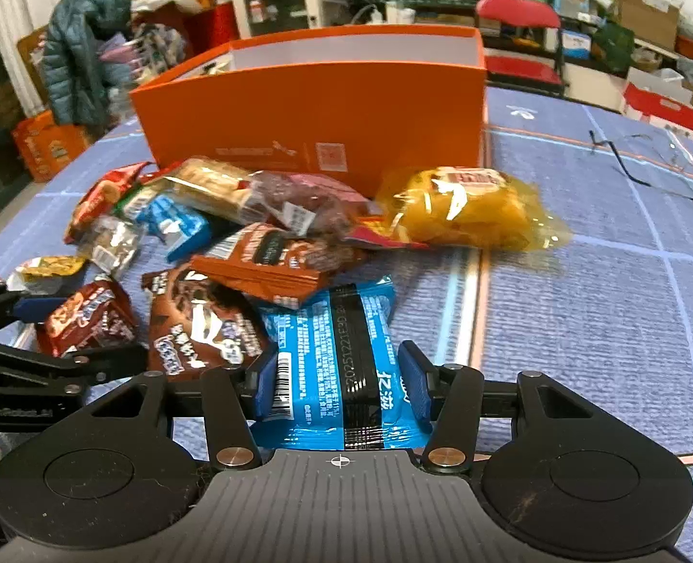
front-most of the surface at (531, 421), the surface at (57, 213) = The surface at (531, 421)
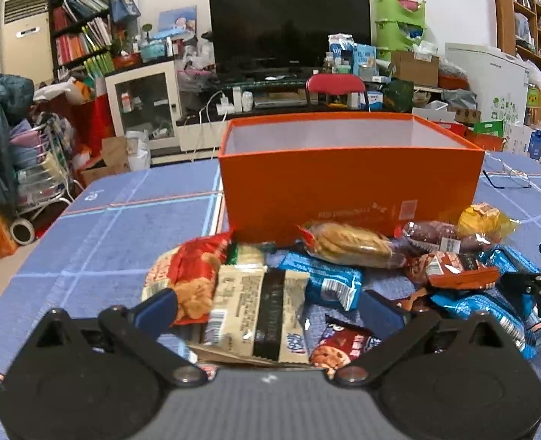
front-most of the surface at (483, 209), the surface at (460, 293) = The surface at (460, 293)
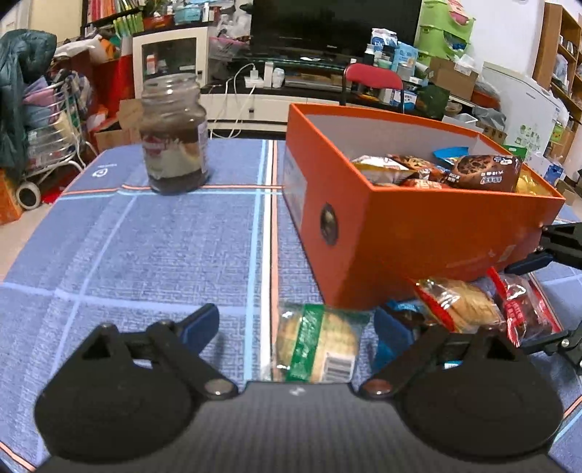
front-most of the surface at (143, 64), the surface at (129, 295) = The surface at (129, 295)
